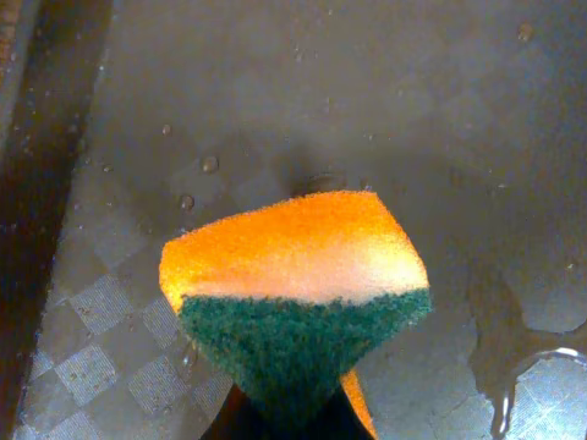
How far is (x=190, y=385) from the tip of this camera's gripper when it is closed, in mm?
29

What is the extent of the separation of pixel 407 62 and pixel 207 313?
0.092 meters

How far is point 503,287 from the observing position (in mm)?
114

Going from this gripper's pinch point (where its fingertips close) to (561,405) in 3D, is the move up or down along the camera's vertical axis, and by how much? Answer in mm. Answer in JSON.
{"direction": "down", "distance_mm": 19}

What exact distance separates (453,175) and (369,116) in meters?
0.030

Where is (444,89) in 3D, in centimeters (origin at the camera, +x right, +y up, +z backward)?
(4.5, 3.8, -11.7)

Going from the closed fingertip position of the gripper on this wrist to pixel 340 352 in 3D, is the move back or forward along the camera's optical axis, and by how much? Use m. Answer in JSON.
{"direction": "back", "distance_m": 0.026}

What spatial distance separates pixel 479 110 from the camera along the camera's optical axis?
0.386 feet

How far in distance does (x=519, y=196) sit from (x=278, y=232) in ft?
0.266

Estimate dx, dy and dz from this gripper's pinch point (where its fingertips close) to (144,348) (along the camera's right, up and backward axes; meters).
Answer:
(-0.038, 0.000, -0.009)

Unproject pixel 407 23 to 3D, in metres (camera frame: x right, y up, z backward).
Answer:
(0.034, 0.058, -0.118)

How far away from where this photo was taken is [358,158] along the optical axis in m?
0.113

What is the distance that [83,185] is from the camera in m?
0.106

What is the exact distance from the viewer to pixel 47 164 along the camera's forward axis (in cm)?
10.0

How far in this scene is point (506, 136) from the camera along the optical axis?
0.118 meters

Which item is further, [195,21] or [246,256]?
[195,21]

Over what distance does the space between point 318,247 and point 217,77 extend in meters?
0.065

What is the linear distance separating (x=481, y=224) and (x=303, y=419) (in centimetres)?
8.1

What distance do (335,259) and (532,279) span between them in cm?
7.6

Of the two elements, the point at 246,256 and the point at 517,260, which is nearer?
the point at 246,256

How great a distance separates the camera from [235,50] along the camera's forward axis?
11.3 cm

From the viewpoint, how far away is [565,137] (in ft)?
0.391

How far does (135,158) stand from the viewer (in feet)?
0.354

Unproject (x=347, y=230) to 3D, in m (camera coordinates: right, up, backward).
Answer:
(0.010, -0.002, -0.076)

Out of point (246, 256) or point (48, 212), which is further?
point (48, 212)
